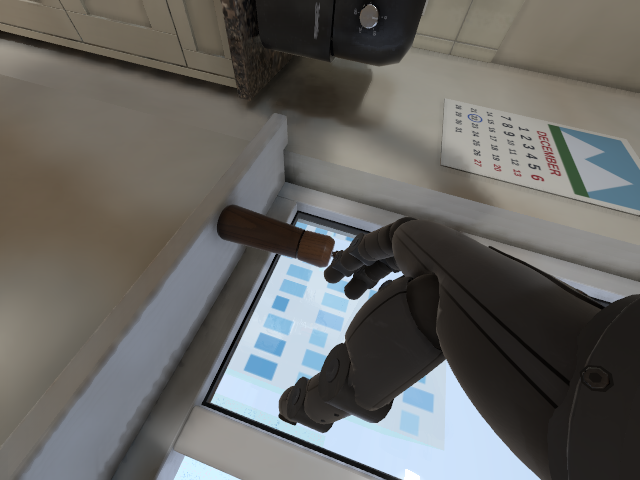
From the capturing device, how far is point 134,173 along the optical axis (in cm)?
45.2

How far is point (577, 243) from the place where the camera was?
0.481 m

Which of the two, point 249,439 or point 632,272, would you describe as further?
point 632,272

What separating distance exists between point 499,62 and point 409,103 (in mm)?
494

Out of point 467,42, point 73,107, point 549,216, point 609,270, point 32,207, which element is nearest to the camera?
point 32,207

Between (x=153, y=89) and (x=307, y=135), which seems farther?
(x=153, y=89)

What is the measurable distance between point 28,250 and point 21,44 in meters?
0.770

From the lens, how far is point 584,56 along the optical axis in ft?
2.601

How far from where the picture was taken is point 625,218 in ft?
1.579

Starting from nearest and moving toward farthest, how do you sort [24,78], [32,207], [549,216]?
[32,207] < [549,216] < [24,78]

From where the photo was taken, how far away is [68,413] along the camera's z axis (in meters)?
0.214

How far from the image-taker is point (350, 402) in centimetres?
9.2

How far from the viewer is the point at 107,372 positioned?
24.2 cm

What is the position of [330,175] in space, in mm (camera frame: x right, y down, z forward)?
(22, -137, 535)

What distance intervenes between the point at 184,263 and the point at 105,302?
120 mm

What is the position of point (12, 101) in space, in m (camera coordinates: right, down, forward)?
(-0.666, -0.300, 0.545)

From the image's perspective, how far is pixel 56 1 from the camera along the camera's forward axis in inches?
22.30

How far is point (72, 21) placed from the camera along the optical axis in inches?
23.31

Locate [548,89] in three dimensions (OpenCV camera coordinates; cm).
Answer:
(71.3, -46.9, 78.4)

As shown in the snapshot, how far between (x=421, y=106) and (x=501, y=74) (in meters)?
0.407

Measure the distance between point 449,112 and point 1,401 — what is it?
3.000 ft

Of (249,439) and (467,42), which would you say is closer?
(249,439)

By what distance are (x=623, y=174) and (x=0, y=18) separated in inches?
61.06
